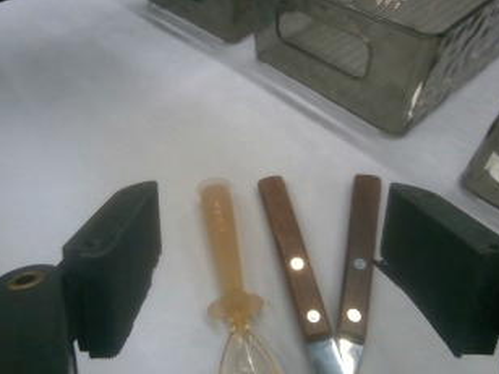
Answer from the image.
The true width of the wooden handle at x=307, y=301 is 14 mm.
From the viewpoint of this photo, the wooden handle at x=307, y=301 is 169 mm away.
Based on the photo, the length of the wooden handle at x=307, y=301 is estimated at 94 mm.
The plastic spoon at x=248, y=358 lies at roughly 166 mm from the camera.
